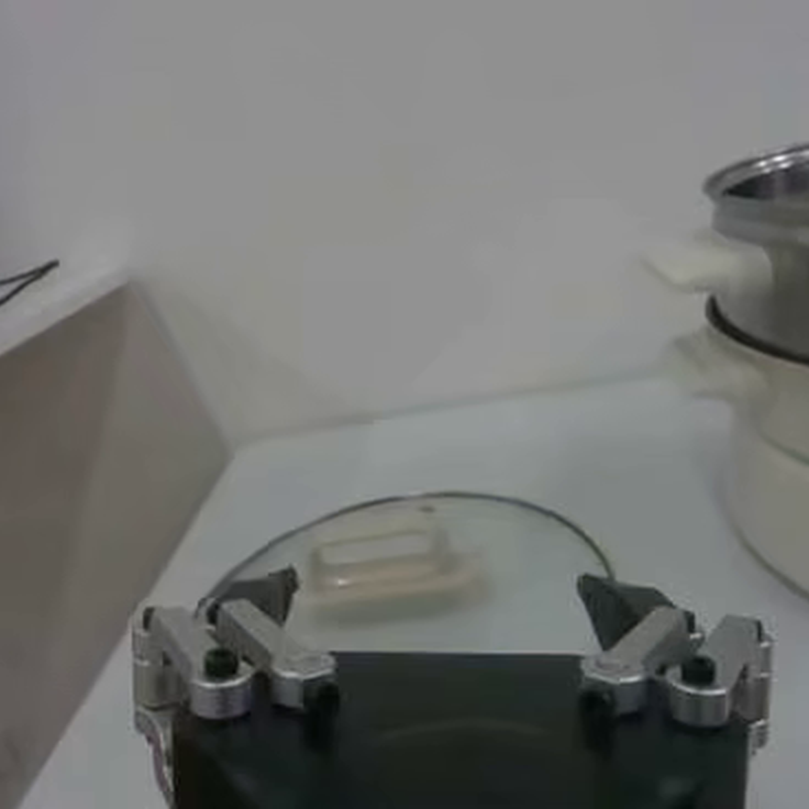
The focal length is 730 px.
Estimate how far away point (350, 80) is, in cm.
64.9
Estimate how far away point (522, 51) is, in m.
0.63
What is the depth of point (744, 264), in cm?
34.1
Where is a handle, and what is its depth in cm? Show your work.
Position in the image: (708, 264)
Endpoints: (645, 261), (768, 261)
Apparent size = 768 − 645 = 123 px
Real size ≈ 6.3 cm
Distance = focal length × real size ÷ apparent size = 730 × 6.3 ÷ 123 = 37.4 cm
